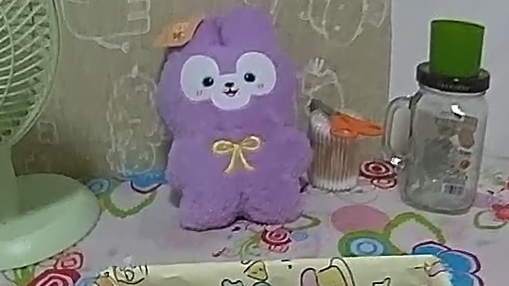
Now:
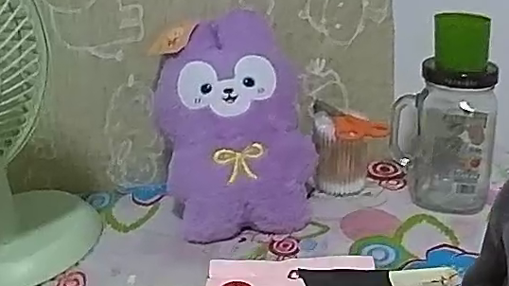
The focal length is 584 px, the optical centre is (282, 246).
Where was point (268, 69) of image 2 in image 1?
[268, 66]
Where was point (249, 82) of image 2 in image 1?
[250, 78]
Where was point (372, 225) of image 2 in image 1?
[361, 221]
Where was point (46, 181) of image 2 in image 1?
[47, 165]
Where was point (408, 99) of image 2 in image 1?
[402, 101]
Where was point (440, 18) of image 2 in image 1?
[436, 24]
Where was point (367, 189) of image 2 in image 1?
[359, 187]
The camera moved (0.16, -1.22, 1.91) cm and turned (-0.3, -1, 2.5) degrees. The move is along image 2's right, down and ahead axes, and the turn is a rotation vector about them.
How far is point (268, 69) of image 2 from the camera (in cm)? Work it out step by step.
Same point in image 1: (268, 66)
Lens distortion: too large to triangulate
Estimated depth ≈ 52.3 cm
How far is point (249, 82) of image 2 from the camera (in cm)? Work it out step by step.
Same point in image 1: (250, 78)
Lens distortion: too large to triangulate
Estimated depth ≈ 51.4 cm
